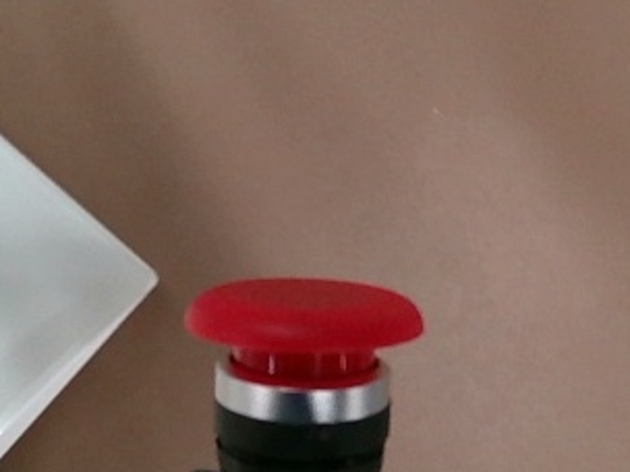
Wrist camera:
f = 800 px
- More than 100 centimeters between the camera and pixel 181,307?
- no
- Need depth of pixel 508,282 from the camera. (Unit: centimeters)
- 47 centimeters
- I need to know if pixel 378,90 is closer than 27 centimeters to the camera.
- no
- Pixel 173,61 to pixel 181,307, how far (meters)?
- 0.15 meters
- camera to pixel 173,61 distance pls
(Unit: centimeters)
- 48 centimeters
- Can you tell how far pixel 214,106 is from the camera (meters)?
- 0.48 meters
